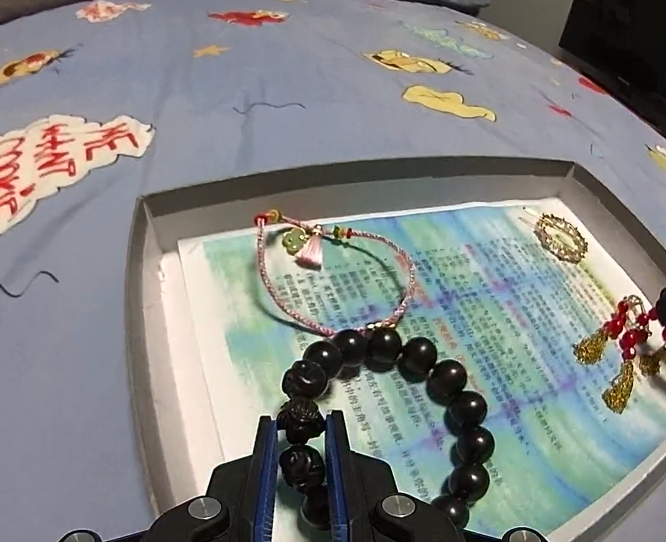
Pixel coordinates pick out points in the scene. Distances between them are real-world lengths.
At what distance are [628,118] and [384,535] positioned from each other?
869 mm

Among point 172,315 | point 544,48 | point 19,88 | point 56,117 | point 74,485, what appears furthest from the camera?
point 544,48

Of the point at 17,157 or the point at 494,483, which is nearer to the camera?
the point at 494,483

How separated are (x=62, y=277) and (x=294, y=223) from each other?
0.119 m

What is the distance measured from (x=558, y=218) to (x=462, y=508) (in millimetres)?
220

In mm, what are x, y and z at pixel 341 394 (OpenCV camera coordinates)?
(4, 46, 150)

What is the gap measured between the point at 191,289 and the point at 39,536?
0.122 m

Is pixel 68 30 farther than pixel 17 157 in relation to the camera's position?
Yes

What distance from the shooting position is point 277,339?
164mm

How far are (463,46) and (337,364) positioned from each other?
688 millimetres

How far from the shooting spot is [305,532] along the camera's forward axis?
112 millimetres

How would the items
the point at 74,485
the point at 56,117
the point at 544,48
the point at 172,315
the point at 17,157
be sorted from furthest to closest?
the point at 544,48 > the point at 56,117 > the point at 17,157 > the point at 172,315 > the point at 74,485

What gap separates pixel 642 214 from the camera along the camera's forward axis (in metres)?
0.320

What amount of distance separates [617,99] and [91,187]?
66.67 inches

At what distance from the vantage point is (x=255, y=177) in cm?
18.9

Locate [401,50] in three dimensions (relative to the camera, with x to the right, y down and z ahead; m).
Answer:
(0.099, -0.311, 0.519)

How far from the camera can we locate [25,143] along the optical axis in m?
0.244

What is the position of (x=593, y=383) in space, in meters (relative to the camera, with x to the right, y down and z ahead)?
(0.131, 0.051, 0.172)

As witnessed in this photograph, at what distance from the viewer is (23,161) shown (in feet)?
0.748

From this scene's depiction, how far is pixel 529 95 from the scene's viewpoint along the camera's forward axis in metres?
0.493

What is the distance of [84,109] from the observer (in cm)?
29.1

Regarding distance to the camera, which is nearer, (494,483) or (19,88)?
(494,483)

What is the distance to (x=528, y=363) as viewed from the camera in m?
0.175
